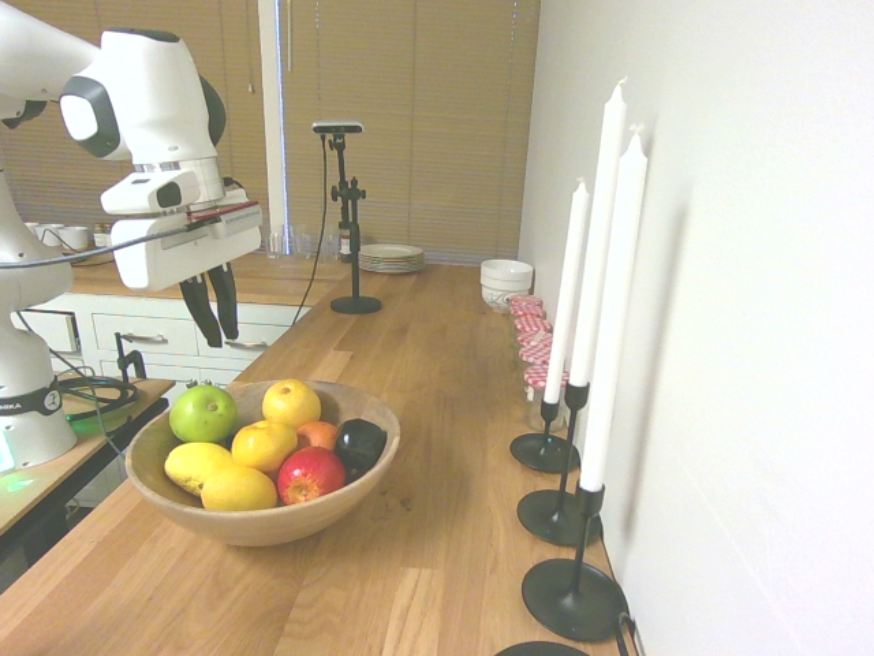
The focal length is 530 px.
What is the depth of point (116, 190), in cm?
54.4
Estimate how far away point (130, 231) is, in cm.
53.2
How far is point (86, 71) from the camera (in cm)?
56.7
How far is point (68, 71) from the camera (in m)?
0.695
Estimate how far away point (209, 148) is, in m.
0.584
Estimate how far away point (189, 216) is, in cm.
58.8
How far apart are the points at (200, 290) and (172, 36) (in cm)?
26.5
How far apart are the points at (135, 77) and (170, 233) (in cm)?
15.3
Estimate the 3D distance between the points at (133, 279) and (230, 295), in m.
0.135
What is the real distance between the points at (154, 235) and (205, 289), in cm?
9.6
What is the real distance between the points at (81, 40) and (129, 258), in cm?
37.4
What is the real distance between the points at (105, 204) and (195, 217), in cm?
8.6
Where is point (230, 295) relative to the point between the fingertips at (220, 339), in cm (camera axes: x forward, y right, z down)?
-0.4, 1.4, -5.5
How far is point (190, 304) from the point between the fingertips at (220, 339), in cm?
6.3
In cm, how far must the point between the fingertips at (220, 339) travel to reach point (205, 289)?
7.5
